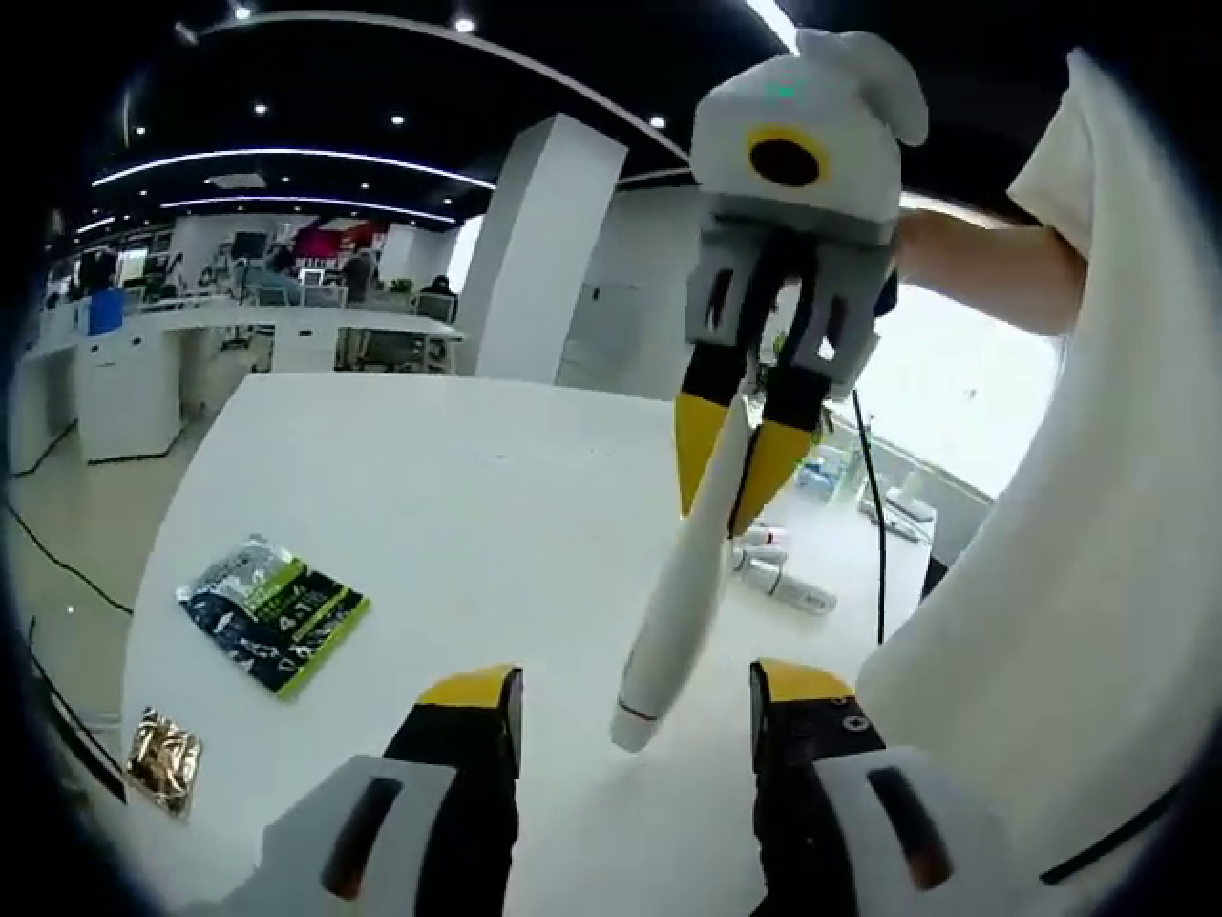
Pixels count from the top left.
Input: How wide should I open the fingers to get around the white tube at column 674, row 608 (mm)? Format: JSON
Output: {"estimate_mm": 24}
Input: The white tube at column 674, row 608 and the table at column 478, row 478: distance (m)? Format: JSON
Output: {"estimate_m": 0.43}
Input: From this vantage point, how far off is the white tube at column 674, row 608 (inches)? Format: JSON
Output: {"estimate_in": 6}
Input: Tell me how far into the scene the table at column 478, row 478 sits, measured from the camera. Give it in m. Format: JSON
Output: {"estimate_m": 0.52}
